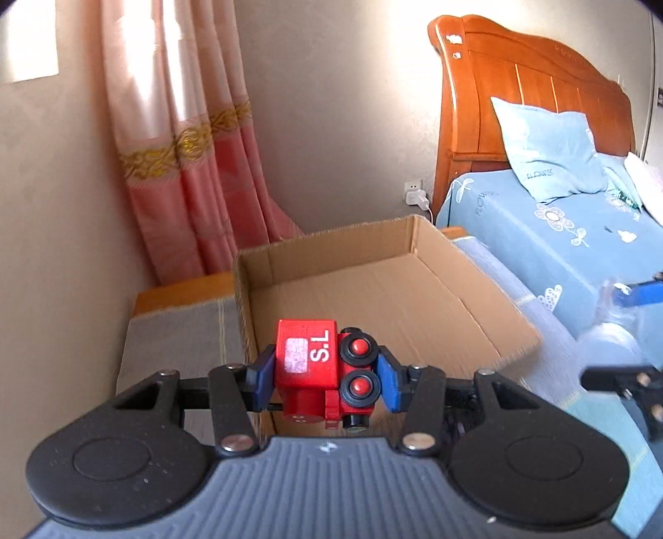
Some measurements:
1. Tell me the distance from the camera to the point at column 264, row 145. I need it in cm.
Approximately 95.4 cm.
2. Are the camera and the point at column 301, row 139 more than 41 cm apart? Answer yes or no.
Yes.
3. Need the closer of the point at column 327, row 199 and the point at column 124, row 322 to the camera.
The point at column 124, row 322.
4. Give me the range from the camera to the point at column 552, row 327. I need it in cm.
Approximately 32.6 cm.
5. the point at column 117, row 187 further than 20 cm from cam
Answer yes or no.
Yes.
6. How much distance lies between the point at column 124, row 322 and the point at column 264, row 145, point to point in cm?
Approximately 77.9 cm.
